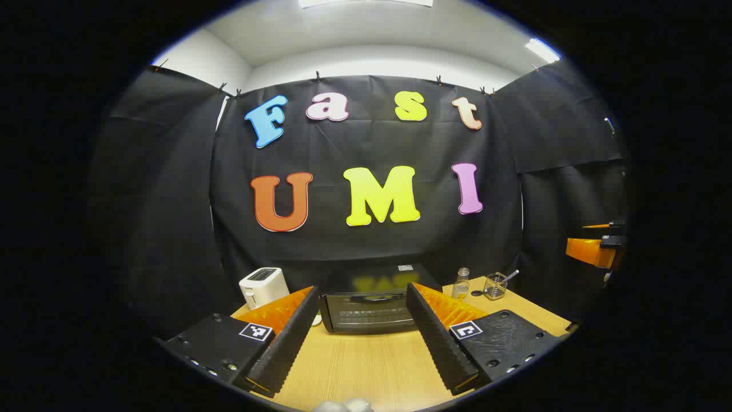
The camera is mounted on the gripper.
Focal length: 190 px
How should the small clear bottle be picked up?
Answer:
Gently, gripping its sides and keeping it upright
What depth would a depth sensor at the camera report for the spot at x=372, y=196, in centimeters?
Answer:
78.4 cm
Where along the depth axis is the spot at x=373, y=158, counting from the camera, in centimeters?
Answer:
78.5 cm
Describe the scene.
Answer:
A two-jaw gripper with black and orange fingers reaches over a light wooden table. On the table are a white toaster-like appliance, a black oven-like appliance, a small clear bottle and a dark wire holder. Behind them, colorful letters spelling "Fast UMI" hang on a black cloth backdrop.
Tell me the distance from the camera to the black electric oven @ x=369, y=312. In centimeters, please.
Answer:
41.3 cm
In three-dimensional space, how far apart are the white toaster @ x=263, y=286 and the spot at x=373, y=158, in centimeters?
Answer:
72.9 cm
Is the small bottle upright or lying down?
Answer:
Upright
